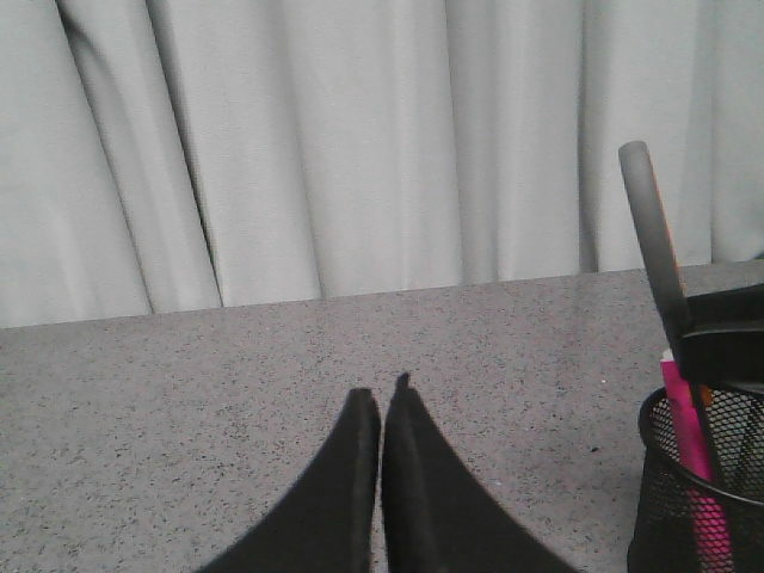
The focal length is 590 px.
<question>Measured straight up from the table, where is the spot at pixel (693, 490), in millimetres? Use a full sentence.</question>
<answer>The spot at pixel (693, 490) is 90mm above the table.</answer>
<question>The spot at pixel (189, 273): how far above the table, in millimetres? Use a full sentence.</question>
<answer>The spot at pixel (189, 273) is 44mm above the table.</answer>
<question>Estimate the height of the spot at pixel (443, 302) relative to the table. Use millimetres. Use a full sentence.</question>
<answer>Measured up from the table, the spot at pixel (443, 302) is at 0mm.</answer>
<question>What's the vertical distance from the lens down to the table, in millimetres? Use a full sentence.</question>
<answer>The camera is 288mm above the table.</answer>
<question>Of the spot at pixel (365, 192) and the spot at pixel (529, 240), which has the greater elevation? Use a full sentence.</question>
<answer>Of the spot at pixel (365, 192) and the spot at pixel (529, 240), the spot at pixel (365, 192) is higher.</answer>
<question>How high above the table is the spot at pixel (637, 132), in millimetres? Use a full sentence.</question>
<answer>Relative to the table, the height of the spot at pixel (637, 132) is 152mm.</answer>
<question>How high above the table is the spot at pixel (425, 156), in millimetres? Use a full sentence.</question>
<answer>The spot at pixel (425, 156) is 148mm above the table.</answer>
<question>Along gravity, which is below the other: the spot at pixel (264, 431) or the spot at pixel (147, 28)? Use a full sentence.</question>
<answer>Of the spot at pixel (264, 431) and the spot at pixel (147, 28), the spot at pixel (264, 431) is lower.</answer>
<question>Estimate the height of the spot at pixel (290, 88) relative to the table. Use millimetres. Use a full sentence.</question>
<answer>Measured up from the table, the spot at pixel (290, 88) is at 217mm.</answer>
